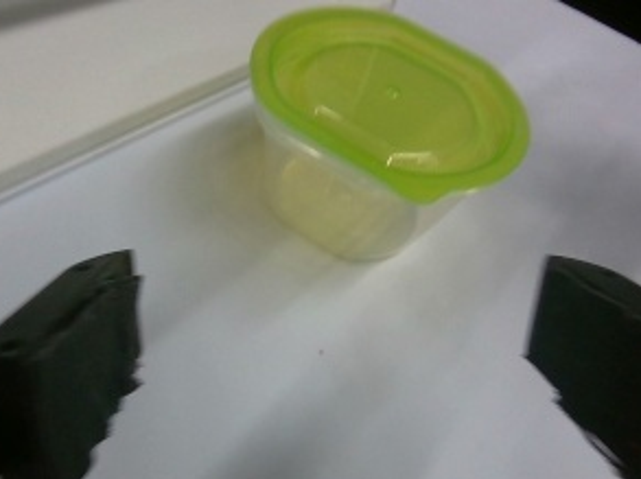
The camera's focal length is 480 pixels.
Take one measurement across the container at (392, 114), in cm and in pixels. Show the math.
Actual span ≈ 10.2 cm
Edge pixels: (265, 187), (462, 49)
Span in pixels = √((462 − 265)² + (187 − 49)²) = 241 px
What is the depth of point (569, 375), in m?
0.083
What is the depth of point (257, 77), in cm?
16.0
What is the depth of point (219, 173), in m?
0.217
